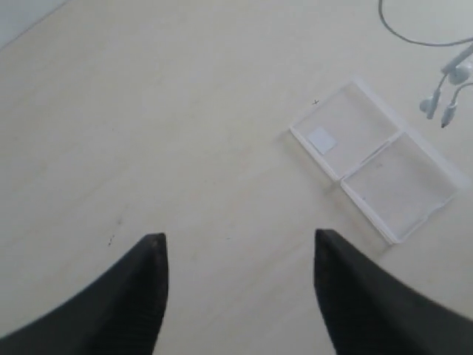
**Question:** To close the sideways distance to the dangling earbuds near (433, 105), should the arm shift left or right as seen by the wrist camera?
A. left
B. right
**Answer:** B. right

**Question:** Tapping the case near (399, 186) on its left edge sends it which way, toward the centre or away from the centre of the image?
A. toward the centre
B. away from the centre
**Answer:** B. away from the centre

